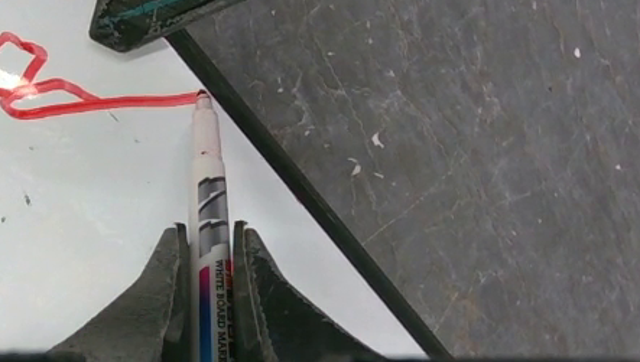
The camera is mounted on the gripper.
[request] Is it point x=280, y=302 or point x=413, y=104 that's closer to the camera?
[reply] Looks like point x=280, y=302.
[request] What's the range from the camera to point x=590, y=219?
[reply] Somewhere near 51.8 cm.
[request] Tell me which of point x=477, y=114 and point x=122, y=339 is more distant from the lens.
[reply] It's point x=477, y=114.
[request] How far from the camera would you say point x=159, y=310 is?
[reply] 8.7 cm, roughly.
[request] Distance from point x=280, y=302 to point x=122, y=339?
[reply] Straight line: 2.6 cm.
